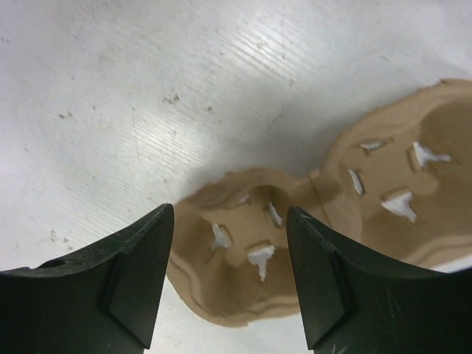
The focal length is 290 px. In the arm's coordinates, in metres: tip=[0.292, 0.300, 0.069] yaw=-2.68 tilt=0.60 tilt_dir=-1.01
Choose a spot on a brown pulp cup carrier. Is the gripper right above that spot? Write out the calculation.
Brown pulp cup carrier: pixel (391, 187)
Spot straight below the gripper: (232, 193)
Offset right in the image: about 0.110 m
Offset up in the image: about -0.003 m
Image right, in the arm's axes = (cos(yaw), sin(yaw)) = (cos(-2.68), sin(-2.68)) = (-0.895, -0.445)
Image up, in the arm's axes = (-sin(yaw), cos(yaw)) = (0.445, -0.895)
Move = offset right * image right + offset up * image up = 0.110 * (-0.895, -0.445) + (-0.003) * (0.445, -0.895) = (-0.100, -0.046) m
Goal = tip + move = (0.292, 0.300) + (-0.100, -0.046) = (0.192, 0.254) m
Length of the move = sqrt((-0.100)^2 + (-0.046)^2) = 0.110 m
Lined up (within 0.02 m)? 0.110 >= 0.02, so no
